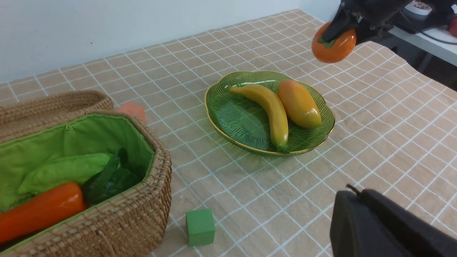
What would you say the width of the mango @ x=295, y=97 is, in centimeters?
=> 5.9 cm.
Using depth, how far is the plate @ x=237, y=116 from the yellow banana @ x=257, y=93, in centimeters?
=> 6.5 cm.
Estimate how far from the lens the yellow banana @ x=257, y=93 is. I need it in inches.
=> 26.4 in.
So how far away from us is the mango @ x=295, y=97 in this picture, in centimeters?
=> 64.8 cm.
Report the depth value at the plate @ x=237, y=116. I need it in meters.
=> 0.675 m.
